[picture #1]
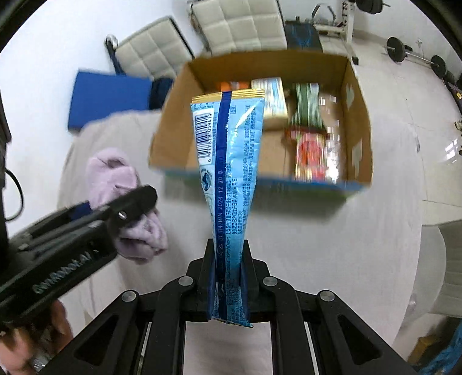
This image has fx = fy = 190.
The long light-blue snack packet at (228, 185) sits 0.091 meters from the camera.
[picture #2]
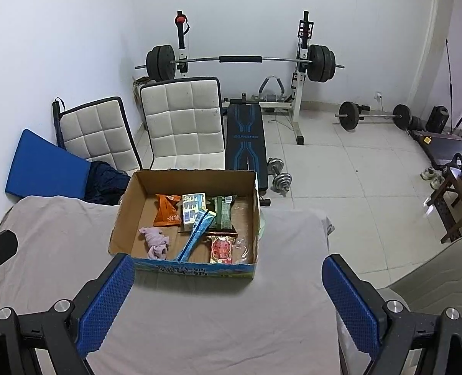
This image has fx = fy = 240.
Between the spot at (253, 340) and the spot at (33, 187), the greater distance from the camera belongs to the spot at (33, 187).
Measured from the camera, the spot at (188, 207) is 0.600 meters away.
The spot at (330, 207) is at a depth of 1.485 meters.
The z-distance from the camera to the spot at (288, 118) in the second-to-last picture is 0.361 meters.
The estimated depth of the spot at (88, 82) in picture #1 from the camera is 0.550 meters.
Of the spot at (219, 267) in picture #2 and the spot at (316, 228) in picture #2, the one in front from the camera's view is the spot at (219, 267) in picture #2.
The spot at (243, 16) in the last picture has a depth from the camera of 1.573 meters.
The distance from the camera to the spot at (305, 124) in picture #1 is 0.331 meters.
